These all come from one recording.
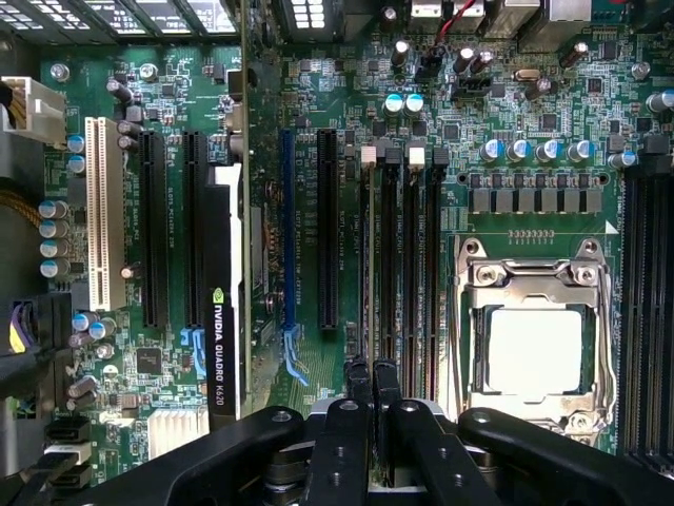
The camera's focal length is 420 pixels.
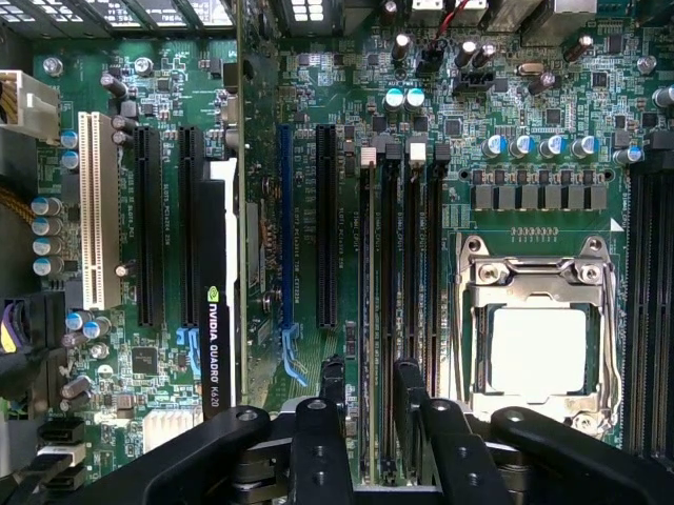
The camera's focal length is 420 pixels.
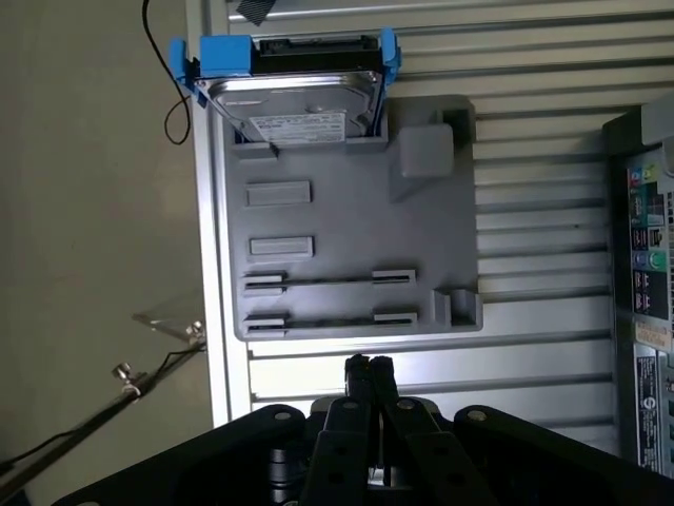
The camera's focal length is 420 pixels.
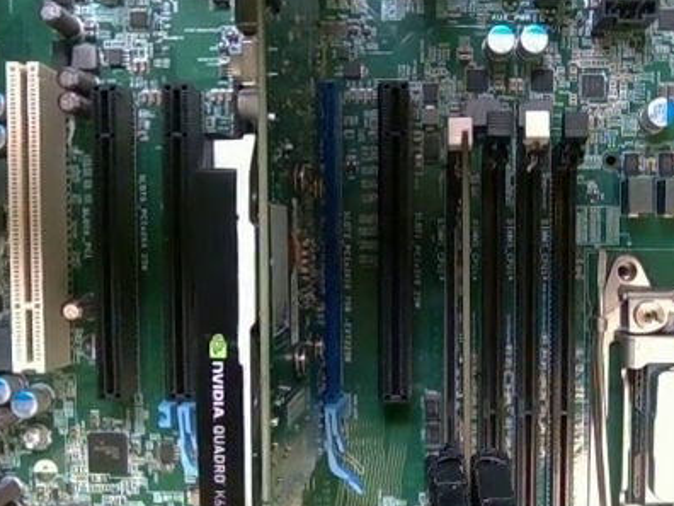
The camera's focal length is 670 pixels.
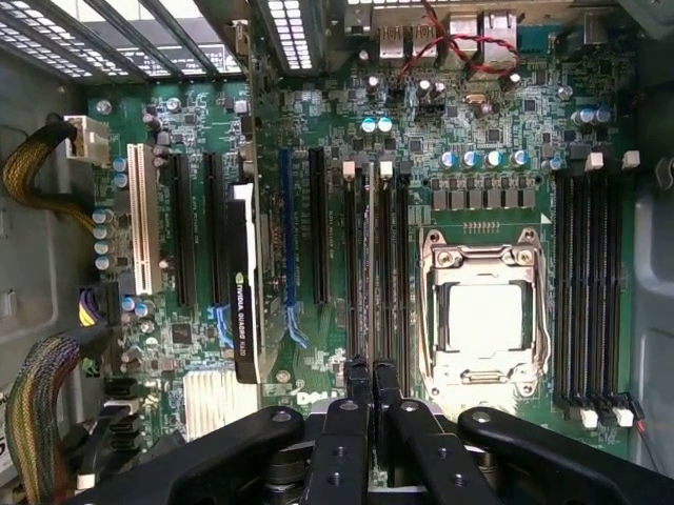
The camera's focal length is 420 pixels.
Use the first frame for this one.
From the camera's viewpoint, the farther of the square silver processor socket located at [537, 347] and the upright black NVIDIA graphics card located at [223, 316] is the square silver processor socket.
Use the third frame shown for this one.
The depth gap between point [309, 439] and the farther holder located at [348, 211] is 25.9 cm.
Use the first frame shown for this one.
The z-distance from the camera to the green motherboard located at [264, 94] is 14.4 cm.
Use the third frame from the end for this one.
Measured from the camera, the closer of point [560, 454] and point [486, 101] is point [560, 454].
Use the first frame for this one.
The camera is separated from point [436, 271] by 19.5 cm.
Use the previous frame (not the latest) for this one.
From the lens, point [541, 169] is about 19.0 cm away.
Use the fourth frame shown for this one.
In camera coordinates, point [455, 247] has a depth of 19.4 cm.
